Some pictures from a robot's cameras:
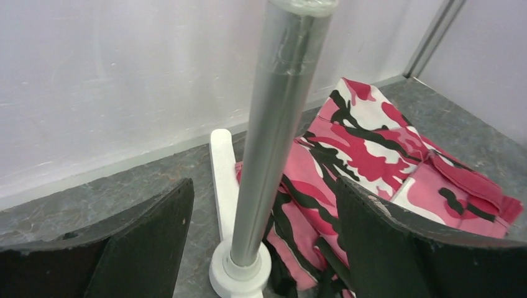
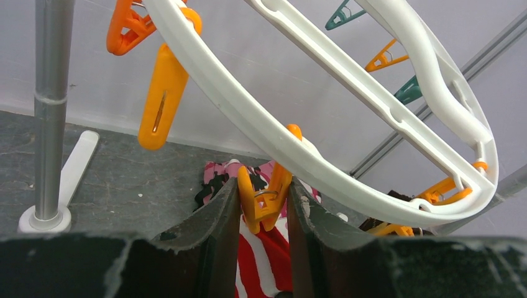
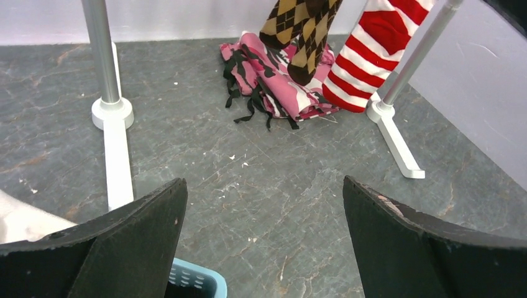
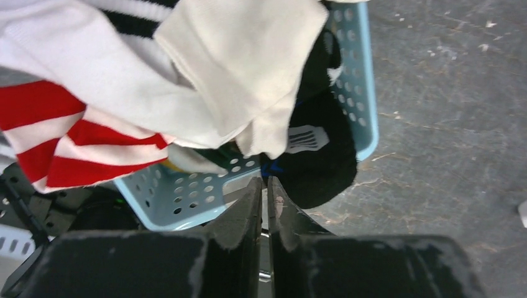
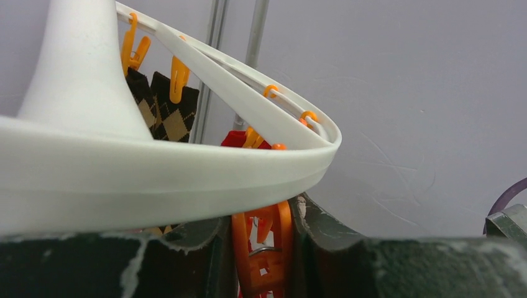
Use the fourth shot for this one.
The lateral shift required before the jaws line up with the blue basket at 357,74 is 0.08 meters right.
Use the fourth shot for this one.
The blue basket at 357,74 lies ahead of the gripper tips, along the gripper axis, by 0.10 meters.
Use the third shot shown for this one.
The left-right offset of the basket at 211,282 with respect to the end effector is 0.05 meters left.
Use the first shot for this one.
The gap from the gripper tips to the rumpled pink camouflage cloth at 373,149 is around 0.27 meters.
